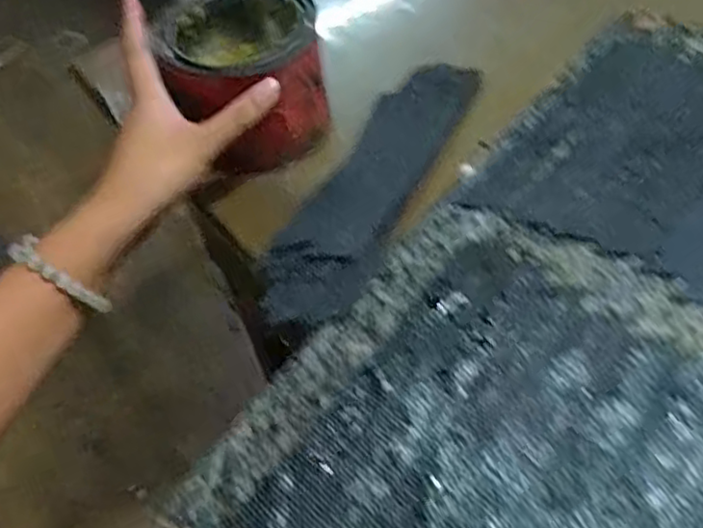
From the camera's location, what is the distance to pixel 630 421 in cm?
32.1

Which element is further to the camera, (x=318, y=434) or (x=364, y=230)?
(x=364, y=230)

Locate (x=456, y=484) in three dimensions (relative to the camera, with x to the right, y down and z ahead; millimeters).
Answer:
(49, 103, 308)

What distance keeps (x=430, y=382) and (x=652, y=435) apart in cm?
10.8

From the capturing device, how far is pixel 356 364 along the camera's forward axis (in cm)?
35.2

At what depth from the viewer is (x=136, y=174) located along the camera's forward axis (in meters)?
0.371

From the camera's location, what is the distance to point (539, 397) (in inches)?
13.01

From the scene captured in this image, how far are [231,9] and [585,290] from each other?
298 mm

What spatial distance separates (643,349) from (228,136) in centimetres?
25.8

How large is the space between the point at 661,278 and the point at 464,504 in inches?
6.81

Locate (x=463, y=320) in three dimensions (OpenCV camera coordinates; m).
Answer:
(0.061, 0.031, 0.360)

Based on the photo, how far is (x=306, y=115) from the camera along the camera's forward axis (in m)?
0.416

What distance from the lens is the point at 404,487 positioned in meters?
0.310

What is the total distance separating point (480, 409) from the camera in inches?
12.88

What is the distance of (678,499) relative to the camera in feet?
0.979

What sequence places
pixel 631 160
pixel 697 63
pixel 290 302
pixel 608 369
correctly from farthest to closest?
pixel 697 63 > pixel 631 160 > pixel 290 302 > pixel 608 369

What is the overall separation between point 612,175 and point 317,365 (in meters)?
0.223

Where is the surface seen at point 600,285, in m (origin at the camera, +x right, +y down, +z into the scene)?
(0.140, 0.012, 0.372)

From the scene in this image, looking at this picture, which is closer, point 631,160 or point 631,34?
point 631,160

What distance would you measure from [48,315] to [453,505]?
234mm

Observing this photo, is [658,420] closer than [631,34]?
Yes

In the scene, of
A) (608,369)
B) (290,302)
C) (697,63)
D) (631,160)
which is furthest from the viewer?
(697,63)

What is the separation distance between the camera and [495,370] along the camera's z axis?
340 millimetres
